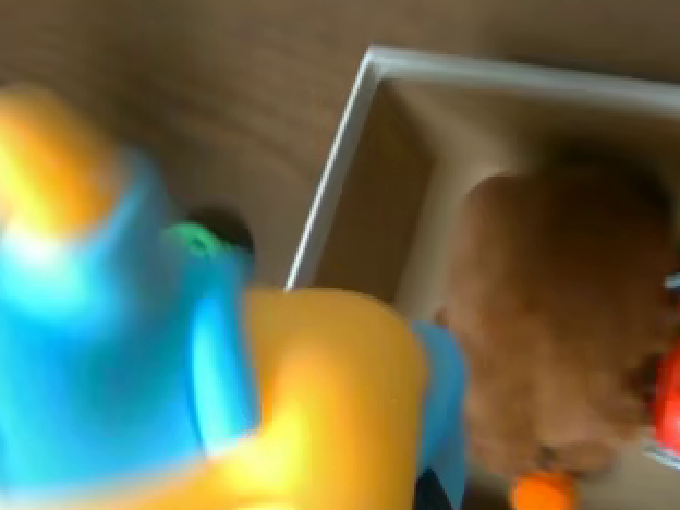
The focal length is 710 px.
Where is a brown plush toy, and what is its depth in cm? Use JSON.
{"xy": [554, 314], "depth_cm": 23.8}
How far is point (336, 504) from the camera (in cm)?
7.8
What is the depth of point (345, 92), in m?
0.355
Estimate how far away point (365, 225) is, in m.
0.266
